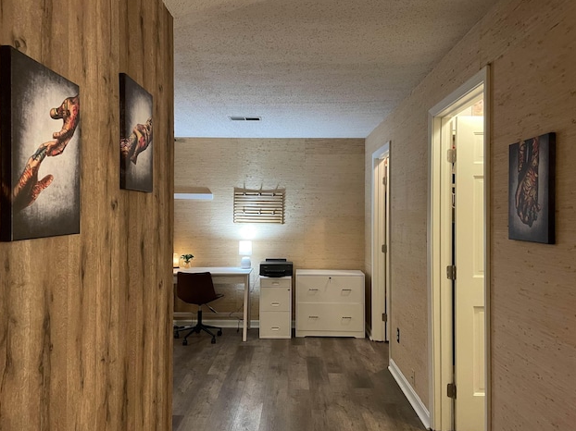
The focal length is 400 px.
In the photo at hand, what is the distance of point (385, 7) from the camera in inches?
73.3

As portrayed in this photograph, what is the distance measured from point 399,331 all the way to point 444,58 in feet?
7.46

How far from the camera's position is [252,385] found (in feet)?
11.3

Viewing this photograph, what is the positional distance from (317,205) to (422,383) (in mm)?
2833

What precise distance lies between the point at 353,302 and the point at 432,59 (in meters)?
3.07

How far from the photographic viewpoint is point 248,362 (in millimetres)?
3998

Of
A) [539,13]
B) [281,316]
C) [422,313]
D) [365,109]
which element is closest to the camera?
[539,13]

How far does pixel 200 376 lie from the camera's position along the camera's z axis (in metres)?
3.61

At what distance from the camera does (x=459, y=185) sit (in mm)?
2661

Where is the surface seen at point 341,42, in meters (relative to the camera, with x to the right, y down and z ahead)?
(0.30, -0.97, 2.24)

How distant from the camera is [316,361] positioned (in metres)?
4.04

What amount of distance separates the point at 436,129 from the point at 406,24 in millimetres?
849

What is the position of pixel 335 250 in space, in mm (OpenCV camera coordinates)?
(632, 461, 5296)

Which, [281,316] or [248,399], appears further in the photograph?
[281,316]

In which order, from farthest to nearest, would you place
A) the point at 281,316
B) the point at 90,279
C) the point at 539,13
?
the point at 281,316 > the point at 539,13 > the point at 90,279

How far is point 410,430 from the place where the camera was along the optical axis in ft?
8.88

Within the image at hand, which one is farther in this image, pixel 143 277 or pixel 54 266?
pixel 143 277

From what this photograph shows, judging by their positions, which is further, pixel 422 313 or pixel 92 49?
pixel 422 313

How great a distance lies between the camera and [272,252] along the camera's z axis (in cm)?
530

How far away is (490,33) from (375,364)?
3.11 m

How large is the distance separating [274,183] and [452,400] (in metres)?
3.38

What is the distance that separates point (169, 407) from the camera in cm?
206

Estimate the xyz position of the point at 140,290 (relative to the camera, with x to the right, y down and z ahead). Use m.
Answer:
(-0.61, 0.31, 1.63)
